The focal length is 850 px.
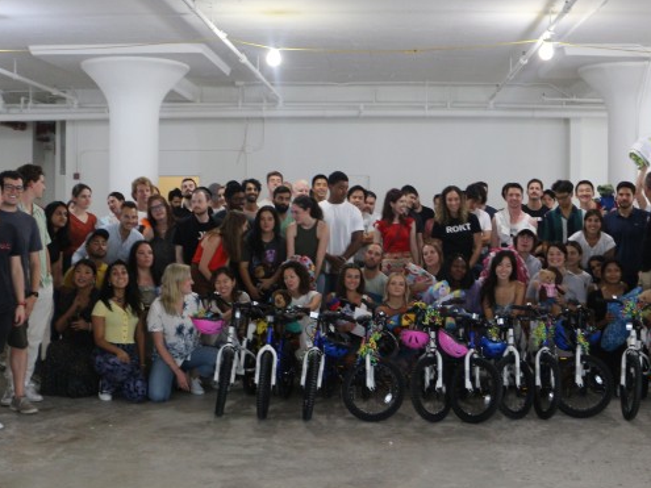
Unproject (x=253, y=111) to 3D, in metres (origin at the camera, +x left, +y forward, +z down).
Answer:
(1.28, 15.27, -2.36)

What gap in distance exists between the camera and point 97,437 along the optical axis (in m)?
5.38

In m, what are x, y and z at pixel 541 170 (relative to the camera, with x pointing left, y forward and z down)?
(-3.90, 15.20, -1.33)

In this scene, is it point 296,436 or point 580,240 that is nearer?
point 296,436

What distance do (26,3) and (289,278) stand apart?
5.36 metres

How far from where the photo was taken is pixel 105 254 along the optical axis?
6.93 meters

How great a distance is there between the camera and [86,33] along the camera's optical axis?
11.3 meters

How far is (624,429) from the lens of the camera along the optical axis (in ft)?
18.0

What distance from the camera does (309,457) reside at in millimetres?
4890

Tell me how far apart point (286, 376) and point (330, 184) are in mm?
1951

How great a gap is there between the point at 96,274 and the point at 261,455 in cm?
245

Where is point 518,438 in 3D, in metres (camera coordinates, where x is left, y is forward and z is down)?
(-1.21, 5.26, 1.22)

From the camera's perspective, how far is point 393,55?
41.4 feet

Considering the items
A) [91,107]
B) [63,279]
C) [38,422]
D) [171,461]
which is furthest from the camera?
[91,107]

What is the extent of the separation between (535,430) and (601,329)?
137 centimetres

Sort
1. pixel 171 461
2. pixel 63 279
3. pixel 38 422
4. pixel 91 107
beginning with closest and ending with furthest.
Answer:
pixel 171 461, pixel 38 422, pixel 63 279, pixel 91 107

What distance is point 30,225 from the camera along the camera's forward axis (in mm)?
5855

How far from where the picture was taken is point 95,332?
21.0 ft

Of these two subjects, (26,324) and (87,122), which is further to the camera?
(87,122)

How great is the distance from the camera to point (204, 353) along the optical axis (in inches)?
260

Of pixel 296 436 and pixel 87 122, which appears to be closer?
pixel 296 436

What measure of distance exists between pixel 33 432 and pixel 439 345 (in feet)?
8.86

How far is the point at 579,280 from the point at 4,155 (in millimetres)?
13478
